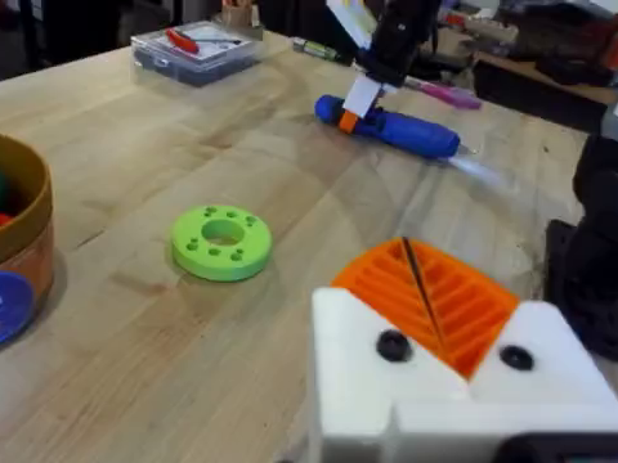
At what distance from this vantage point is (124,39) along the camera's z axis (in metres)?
2.36

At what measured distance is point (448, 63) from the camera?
1.48m

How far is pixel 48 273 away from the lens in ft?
1.05

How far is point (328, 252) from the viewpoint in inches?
17.74

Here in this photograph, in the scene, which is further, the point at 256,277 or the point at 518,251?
the point at 518,251

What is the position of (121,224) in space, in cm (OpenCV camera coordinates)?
(-17.2, -0.7, 42.2)

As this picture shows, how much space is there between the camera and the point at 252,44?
2.657 ft

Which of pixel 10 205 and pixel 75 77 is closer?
pixel 10 205

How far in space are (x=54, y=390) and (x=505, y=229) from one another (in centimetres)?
47.7

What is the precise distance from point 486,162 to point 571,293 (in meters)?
0.29

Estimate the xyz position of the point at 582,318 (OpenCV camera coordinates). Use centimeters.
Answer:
(24.2, 7.7, 42.4)

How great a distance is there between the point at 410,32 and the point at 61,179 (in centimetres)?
42.7

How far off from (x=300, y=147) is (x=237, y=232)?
0.23 m

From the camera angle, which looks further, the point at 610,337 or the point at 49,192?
the point at 610,337

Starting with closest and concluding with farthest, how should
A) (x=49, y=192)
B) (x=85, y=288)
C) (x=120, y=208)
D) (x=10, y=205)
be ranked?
(x=49, y=192) → (x=10, y=205) → (x=85, y=288) → (x=120, y=208)

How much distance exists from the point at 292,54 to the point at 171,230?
60.8 cm

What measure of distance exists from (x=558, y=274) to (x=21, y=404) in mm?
463

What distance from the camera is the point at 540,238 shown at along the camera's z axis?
1.798ft

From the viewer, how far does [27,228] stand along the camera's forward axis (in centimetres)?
27.1

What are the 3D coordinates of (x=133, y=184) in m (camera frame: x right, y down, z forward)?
(-0.181, -0.048, 0.475)

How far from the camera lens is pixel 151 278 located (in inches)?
14.87

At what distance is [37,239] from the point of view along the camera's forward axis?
286mm

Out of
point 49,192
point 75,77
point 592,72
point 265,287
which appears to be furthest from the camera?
point 592,72
